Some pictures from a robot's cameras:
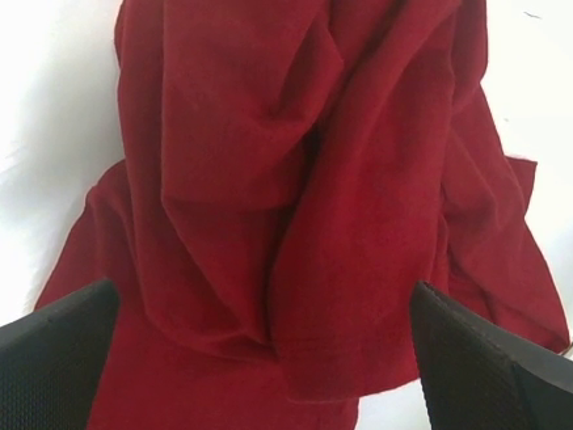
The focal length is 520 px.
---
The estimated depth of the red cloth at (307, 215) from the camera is two hundred fourteen millimetres.
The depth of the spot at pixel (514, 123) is three hundred fifty-two millimetres.
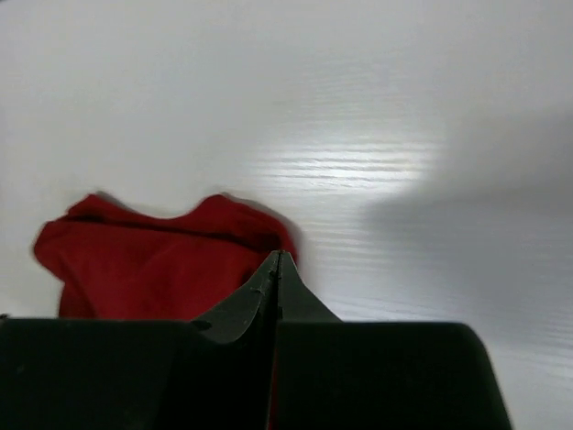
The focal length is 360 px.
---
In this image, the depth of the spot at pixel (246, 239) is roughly two hundred twenty millimetres.
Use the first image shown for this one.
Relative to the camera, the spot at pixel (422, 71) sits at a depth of two hundred thirty-two millimetres.
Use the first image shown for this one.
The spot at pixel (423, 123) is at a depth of two hundred twenty-eight millimetres.
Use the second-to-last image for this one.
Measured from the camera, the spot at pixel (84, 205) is two hundred thirty-six millimetres away.
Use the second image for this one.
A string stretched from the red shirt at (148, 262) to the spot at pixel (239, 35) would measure one hundred fifty-three millimetres.
